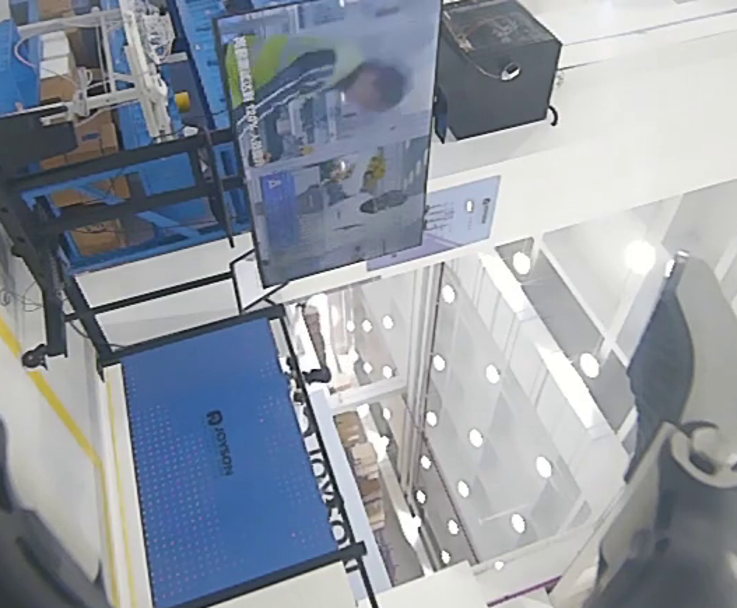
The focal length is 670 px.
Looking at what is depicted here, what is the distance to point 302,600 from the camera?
10.349 feet

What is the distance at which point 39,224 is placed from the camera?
8.820 feet

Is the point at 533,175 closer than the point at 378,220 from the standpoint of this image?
No

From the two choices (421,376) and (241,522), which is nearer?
(241,522)

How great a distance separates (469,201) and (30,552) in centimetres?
388.3

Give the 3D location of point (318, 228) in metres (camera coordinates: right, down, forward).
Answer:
(-0.222, -0.333, 2.945)

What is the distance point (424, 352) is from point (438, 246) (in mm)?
2815

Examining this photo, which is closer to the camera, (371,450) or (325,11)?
(325,11)

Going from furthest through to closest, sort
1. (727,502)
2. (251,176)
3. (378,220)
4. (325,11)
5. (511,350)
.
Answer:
(511,350), (378,220), (251,176), (325,11), (727,502)

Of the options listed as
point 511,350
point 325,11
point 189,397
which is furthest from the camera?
point 511,350

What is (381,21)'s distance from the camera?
2.18m

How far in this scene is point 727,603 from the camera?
76mm

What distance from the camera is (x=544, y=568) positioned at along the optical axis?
631.9 cm

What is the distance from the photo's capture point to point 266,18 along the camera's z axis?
204.4cm

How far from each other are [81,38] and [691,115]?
348.8 cm

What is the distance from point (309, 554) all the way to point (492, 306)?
364.6 centimetres

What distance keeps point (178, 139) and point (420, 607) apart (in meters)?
4.86

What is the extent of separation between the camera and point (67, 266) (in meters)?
3.16

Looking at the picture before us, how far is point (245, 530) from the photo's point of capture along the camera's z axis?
3353 mm

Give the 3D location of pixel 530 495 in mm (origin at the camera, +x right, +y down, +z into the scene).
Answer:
(1603, 1885, 6858)

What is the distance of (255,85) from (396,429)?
5.08 m

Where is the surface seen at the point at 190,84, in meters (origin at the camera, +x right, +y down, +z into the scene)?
(-0.887, -1.092, 3.229)

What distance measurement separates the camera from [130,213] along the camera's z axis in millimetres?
2840
